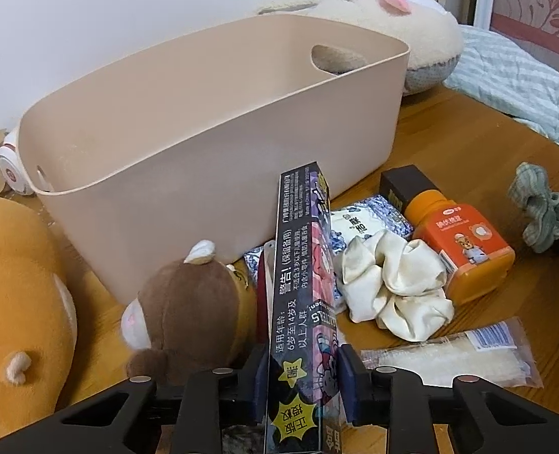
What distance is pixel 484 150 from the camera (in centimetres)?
36.1

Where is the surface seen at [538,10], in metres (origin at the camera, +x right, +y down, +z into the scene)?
(0.548, -0.498, 0.584)

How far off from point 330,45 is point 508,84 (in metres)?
0.348

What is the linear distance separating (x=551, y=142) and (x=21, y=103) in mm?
677

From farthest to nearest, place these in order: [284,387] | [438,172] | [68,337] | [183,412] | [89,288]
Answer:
1. [438,172]
2. [89,288]
3. [68,337]
4. [284,387]
5. [183,412]

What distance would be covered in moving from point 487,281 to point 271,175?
0.154 meters

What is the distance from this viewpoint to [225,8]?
0.503 m

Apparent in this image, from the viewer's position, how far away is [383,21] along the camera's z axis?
35.4 centimetres

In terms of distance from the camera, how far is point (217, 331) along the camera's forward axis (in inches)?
6.88

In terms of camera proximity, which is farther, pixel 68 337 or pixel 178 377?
pixel 68 337

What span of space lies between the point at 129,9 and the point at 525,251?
533mm

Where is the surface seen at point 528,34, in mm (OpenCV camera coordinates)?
(545, -455, 633)

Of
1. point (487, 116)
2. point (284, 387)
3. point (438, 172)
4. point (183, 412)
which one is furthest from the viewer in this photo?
point (487, 116)

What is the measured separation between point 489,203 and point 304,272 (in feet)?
0.753

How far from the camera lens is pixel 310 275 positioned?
15.5 cm

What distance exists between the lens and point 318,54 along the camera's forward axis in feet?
1.211

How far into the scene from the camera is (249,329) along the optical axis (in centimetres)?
19.0

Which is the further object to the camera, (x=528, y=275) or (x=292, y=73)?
(x=292, y=73)

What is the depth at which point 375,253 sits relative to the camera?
8.57 inches

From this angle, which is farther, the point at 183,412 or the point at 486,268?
the point at 486,268

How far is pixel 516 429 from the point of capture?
2.28 inches

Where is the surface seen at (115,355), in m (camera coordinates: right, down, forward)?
(-0.110, 0.082, 0.223)

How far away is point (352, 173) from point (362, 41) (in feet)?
0.440
